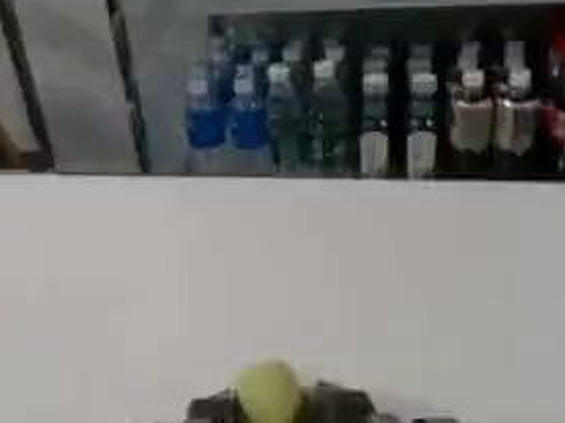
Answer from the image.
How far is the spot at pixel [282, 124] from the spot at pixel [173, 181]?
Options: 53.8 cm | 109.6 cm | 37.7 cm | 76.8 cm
76.8 cm
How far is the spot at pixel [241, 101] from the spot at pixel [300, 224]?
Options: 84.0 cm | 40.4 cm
84.0 cm
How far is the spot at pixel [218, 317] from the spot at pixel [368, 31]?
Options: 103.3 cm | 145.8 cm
103.3 cm
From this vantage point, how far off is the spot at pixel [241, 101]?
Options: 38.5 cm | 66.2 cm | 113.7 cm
113.7 cm
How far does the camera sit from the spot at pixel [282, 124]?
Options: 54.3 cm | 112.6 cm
112.6 cm
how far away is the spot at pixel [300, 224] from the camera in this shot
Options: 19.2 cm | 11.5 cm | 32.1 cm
32.1 cm
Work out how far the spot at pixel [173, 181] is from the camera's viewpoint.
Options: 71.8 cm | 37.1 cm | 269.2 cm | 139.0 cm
37.1 cm
